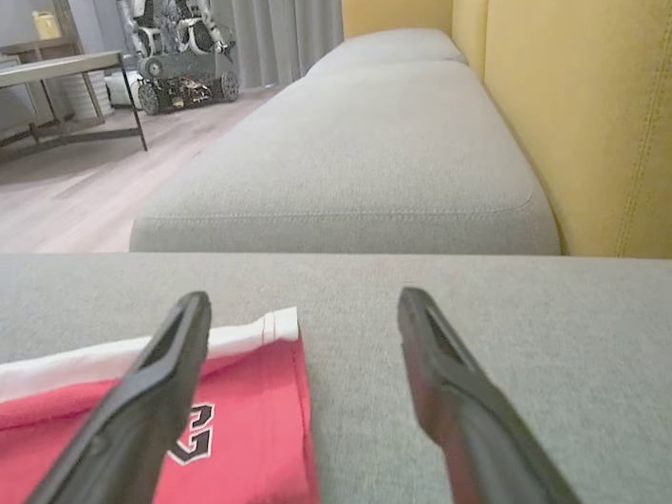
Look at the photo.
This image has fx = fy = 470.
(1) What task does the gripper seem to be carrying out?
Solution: It seems to be reaching for a piece of red and white clothing, perhaps to pick it up or fold it.
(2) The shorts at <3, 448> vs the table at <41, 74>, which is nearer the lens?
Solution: shorts
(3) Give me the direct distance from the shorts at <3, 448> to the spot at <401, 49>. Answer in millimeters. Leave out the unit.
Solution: 1865
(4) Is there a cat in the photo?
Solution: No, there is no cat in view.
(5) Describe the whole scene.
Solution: Two dark gripper fingers hover over a red garment with a white band, lying on a gray upholstered surface. Beyond it stretches a long gray seat with a yellow back. In the background, a wheeled machine stands on a pale wood-look floor near gray curtains, with a table to the left.
